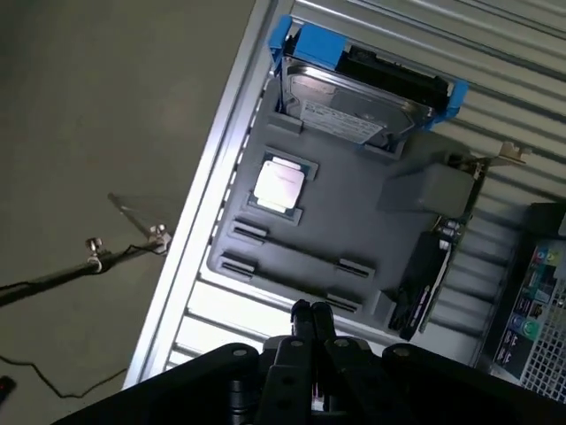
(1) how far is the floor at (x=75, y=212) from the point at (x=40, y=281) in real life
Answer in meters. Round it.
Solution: 0.95 meters
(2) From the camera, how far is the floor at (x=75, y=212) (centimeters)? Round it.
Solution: 122 centimeters
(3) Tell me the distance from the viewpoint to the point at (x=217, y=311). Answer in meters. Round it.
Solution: 0.36 meters
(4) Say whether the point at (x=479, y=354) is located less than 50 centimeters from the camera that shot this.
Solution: yep
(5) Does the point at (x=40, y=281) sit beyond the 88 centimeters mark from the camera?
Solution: nope
